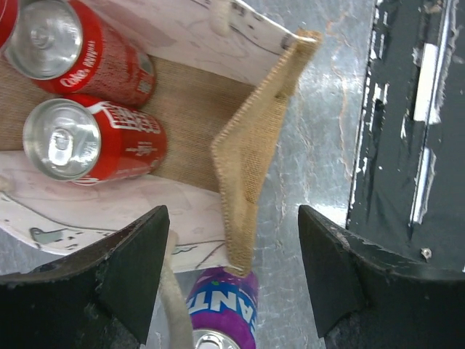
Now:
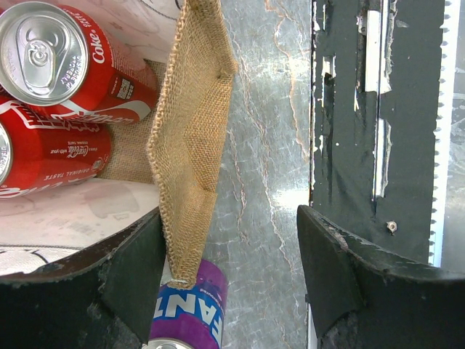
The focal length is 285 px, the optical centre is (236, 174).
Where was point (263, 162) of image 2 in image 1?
[306, 177]
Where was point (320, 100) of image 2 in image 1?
[368, 124]
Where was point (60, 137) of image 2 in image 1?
[133, 137]
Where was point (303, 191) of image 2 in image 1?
[341, 209]
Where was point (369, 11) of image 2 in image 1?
[426, 45]
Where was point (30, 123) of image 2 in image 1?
[114, 123]
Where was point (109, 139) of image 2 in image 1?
[165, 141]
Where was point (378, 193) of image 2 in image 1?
[415, 219]
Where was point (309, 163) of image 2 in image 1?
[350, 183]
